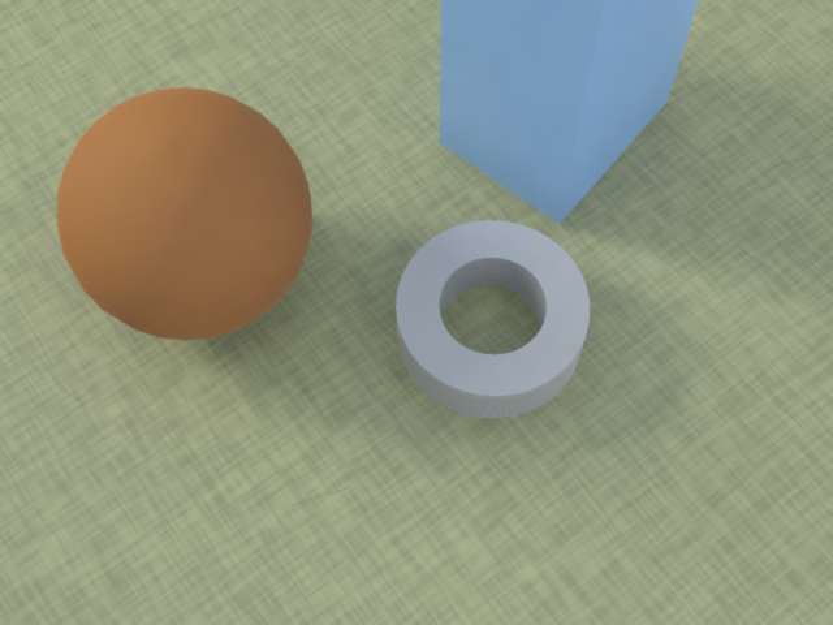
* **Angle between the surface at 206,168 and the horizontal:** 23 degrees
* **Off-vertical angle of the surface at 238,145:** 54 degrees
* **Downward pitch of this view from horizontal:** 65 degrees
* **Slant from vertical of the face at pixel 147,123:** 75 degrees
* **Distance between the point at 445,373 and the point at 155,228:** 9.3 centimeters
